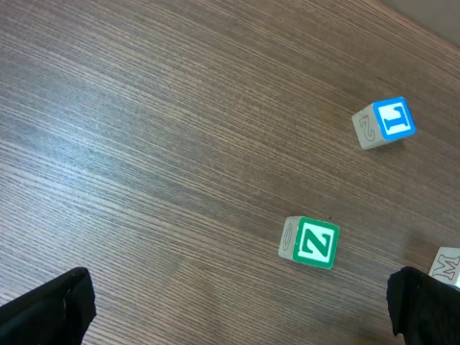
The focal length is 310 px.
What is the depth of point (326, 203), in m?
0.25
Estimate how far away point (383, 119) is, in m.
0.24
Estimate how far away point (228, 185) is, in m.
0.24
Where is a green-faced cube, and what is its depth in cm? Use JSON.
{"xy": [308, 241], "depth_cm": 20.8}
